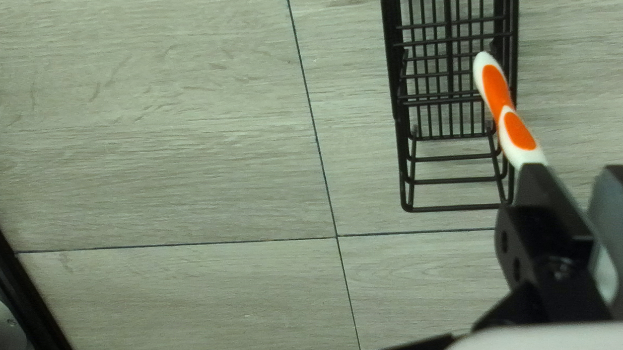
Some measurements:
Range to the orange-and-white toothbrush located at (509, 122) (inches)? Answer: about 7.6 inches
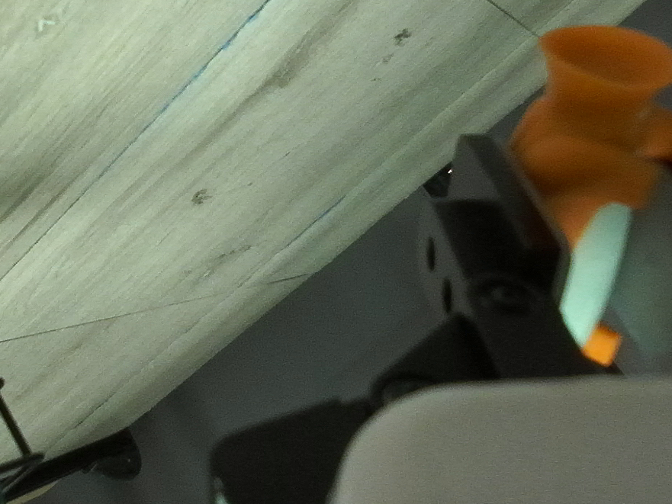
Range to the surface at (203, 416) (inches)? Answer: about 36.3 inches
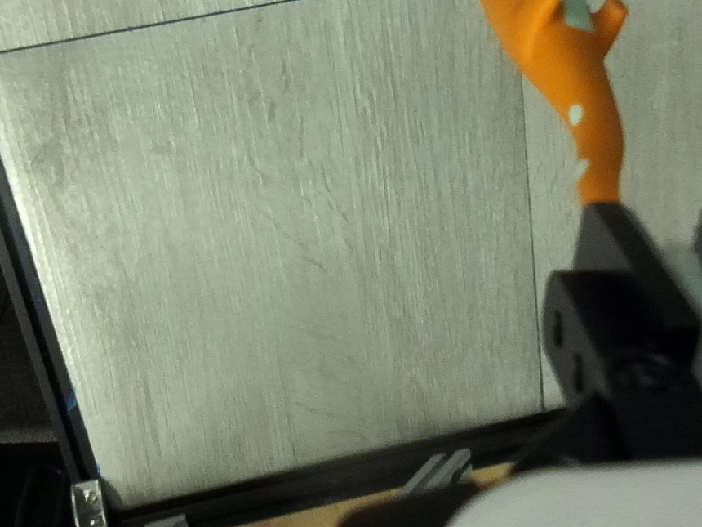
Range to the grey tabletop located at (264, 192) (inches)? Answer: about 20.8 inches
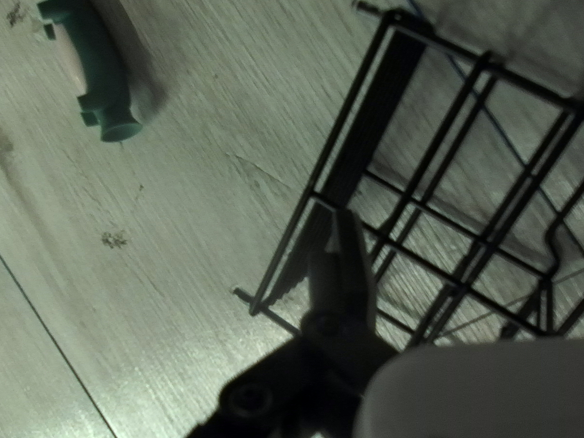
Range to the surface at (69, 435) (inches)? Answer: about 14.4 inches
